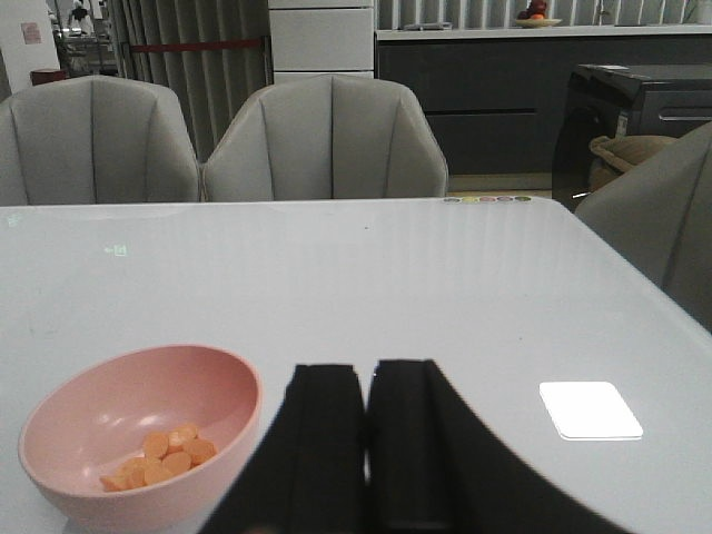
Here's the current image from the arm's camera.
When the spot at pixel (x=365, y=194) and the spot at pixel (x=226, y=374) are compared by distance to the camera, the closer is the spot at pixel (x=226, y=374).
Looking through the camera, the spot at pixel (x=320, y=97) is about 114.9cm away.
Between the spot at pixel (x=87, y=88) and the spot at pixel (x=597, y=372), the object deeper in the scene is the spot at pixel (x=87, y=88).
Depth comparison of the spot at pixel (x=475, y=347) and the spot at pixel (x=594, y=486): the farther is the spot at pixel (x=475, y=347).
